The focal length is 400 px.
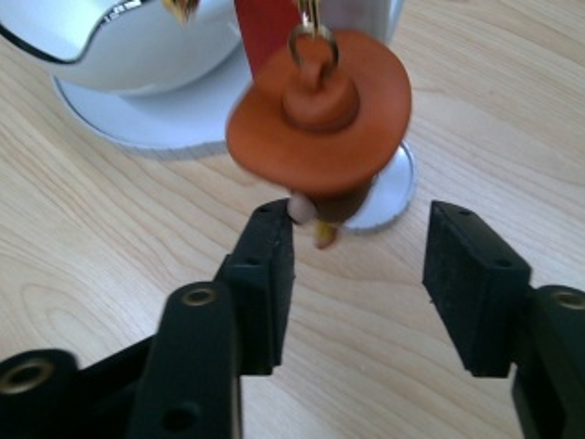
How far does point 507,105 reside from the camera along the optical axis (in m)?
0.211

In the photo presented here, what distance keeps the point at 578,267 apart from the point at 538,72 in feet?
0.366

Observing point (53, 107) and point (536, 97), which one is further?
point (53, 107)

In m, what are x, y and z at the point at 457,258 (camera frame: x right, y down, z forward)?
(0.036, 0.009, 0.084)

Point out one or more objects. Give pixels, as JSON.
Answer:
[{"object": "hanging hat charm", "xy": [320, 114]}]

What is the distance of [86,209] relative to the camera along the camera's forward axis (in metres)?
0.237

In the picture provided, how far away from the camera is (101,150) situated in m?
0.245

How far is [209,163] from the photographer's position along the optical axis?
0.759ft

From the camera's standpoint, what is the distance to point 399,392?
185 mm

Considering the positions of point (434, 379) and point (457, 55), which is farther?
point (457, 55)

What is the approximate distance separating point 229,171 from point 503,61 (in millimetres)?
169

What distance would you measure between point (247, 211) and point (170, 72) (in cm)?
7.8

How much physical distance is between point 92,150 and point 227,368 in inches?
8.95

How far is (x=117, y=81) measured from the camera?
184 mm

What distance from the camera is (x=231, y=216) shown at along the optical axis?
8.71 inches

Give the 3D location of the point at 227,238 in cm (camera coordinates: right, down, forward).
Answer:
(-3.4, 1.0, 21.9)

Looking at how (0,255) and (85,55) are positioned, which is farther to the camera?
(0,255)

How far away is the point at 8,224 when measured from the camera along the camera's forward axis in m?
0.243
